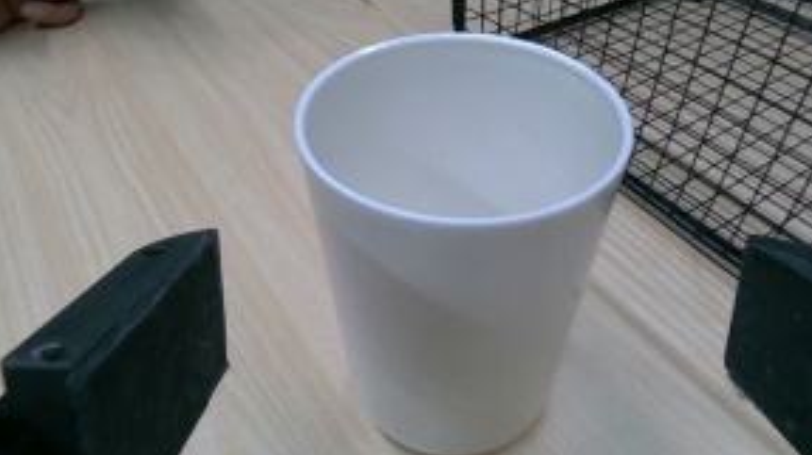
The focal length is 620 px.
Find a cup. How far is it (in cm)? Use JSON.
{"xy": [465, 233], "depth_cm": 11.1}
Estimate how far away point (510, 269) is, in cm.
11.9
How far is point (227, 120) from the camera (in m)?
0.313
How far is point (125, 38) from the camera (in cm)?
37.9
